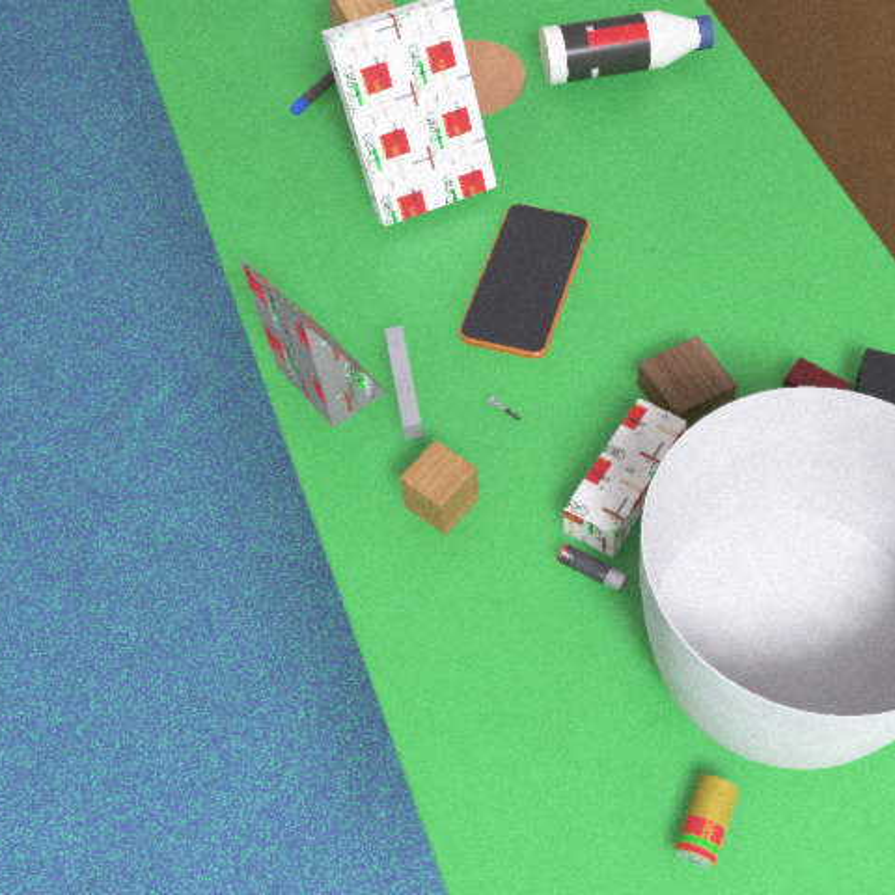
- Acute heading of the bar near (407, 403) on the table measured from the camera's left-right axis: 80°
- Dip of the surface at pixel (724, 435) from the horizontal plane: 87°
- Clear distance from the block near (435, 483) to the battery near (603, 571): 75 millimeters
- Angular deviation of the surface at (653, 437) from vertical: 90°
